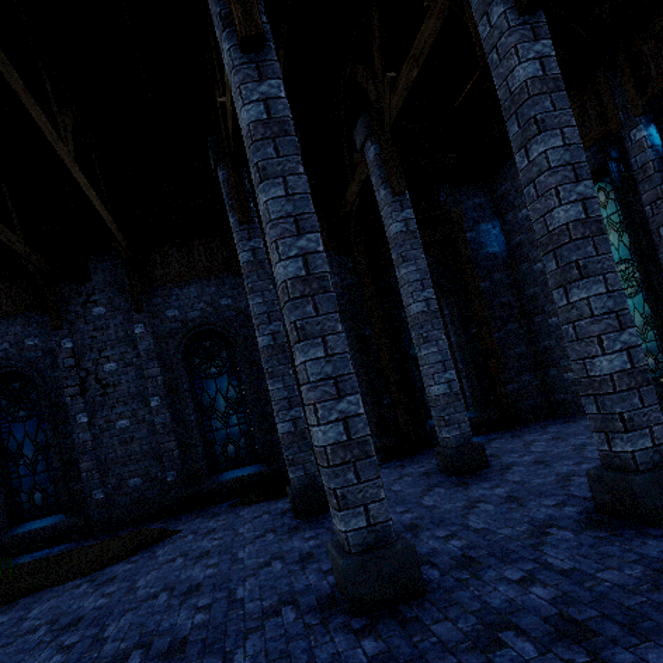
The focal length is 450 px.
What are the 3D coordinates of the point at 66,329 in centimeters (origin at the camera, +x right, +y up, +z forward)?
(-679, 1, 1096)

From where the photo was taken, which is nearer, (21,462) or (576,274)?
(576,274)

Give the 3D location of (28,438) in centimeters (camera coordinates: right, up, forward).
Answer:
(-780, -279, 1066)

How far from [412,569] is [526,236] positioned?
1114 cm

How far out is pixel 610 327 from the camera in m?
4.94

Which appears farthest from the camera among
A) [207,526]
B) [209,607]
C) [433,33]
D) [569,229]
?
[207,526]

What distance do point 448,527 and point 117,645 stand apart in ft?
13.4

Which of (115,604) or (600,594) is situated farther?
(115,604)

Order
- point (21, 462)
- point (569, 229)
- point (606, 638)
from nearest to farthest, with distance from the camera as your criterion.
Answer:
point (606, 638) < point (569, 229) < point (21, 462)

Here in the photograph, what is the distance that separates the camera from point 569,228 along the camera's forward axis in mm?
5107

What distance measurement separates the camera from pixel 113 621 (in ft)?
15.6

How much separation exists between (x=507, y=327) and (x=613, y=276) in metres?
8.59

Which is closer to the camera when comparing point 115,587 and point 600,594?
point 600,594

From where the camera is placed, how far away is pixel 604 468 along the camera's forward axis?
5.09m

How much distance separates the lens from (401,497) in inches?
303

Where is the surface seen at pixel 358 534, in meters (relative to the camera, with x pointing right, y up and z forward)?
(0.24, -1.90, 4.02)

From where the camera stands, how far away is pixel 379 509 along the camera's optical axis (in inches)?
162

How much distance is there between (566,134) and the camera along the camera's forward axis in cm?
530

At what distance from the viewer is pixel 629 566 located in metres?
3.85

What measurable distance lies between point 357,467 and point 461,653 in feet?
5.34

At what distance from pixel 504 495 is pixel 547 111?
4908 millimetres

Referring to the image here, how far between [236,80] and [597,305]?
4.34 meters

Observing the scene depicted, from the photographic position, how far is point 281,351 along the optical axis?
8.25 m
